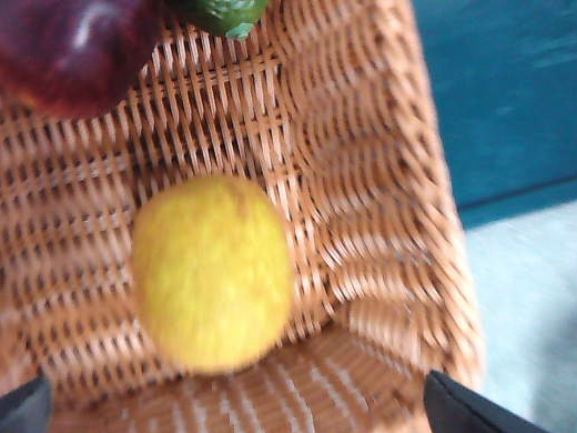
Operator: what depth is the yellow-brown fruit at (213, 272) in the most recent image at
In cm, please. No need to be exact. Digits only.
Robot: 16
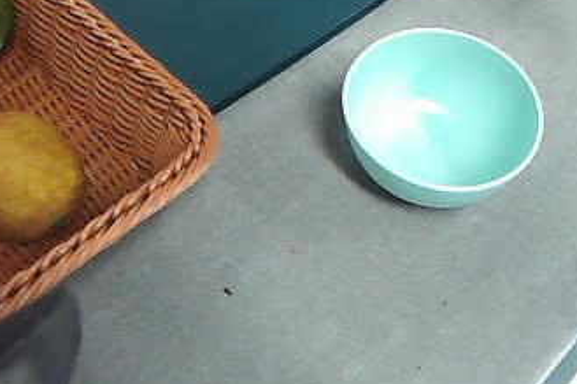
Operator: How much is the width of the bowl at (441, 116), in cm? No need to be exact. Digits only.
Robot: 12
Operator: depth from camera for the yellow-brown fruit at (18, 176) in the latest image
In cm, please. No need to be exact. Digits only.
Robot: 40
